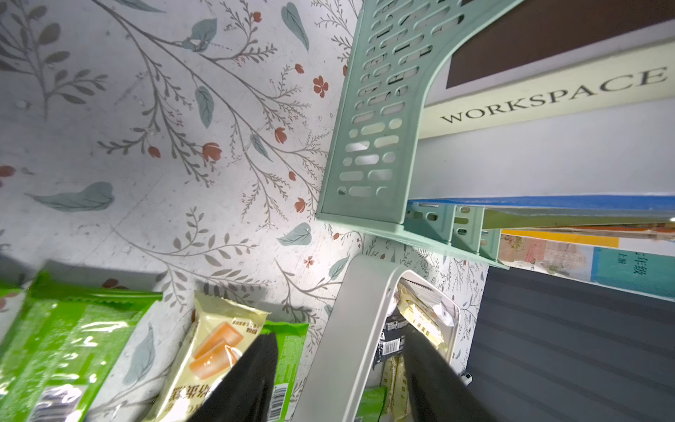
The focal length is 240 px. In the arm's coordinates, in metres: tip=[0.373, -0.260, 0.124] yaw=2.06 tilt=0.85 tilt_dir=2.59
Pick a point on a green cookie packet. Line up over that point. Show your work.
Green cookie packet: at (66, 337)
Spot straight below the gripper: (233, 277)
Error right in the picture ≈ -0.079 m
Error up in the picture ≈ -0.004 m
Picture right, in the arm's axes = (cos(yaw), sin(yaw)) = (cos(2.06), sin(2.06)) = (-0.470, 0.883)
Picture up, in the arm's axes = (-sin(yaw), cos(yaw)) = (-0.883, -0.470)
Move = error right * picture right + error up * picture up = -0.079 * (-0.470, 0.883) + (-0.004) * (-0.883, -0.470) = (0.041, -0.068) m
Goal = tip + move = (0.373, -0.260) + (0.041, -0.068) = (0.414, -0.328) m
Distance to move = sqrt(0.041^2 + (-0.068)^2) = 0.079 m
Already lined up (within 0.02 m)? 0.079 >= 0.02, so no
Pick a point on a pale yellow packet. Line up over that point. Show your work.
Pale yellow packet: at (228, 324)
Spot straight below the gripper: (233, 277)
Error right in the picture ≈ -0.010 m
Error up in the picture ≈ -0.023 m
Picture right, in the arm's axes = (cos(yaw), sin(yaw)) = (cos(2.06), sin(2.06)) = (-0.470, 0.883)
Picture up, in the arm's axes = (-sin(yaw), cos(yaw)) = (-0.883, -0.470)
Move = error right * picture right + error up * picture up = -0.010 * (-0.470, 0.883) + (-0.023) * (-0.883, -0.470) = (0.025, 0.002) m
Goal = tip + move = (0.373, -0.260) + (0.025, 0.002) = (0.398, -0.258) m
Distance to move = sqrt(0.025^2 + 0.002^2) = 0.025 m
Already lined up (within 0.02 m)? 0.025 >= 0.02, so no
